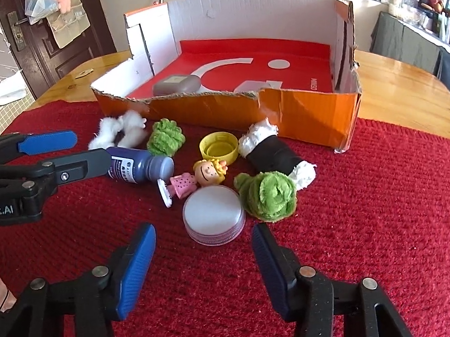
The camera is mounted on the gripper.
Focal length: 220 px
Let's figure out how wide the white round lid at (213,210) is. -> ~3.6 cm
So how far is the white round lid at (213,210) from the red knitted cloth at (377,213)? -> ~11.4 cm
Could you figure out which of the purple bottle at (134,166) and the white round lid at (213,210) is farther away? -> The purple bottle
